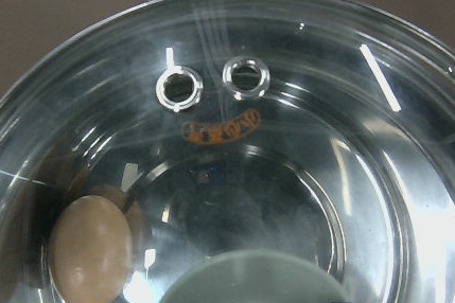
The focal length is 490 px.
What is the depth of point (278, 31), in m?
0.194
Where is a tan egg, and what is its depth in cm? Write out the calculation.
Pixel: (90, 244)
Endpoints: (49, 253), (130, 253)
Apparent size = 130 - 49 = 81 px
Actual size ≈ 3.9 cm
Depth = focal length × actual size / apparent size = 490 × 3.9 / 81 = 23.6 cm
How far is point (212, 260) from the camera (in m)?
0.156
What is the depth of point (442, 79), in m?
0.185
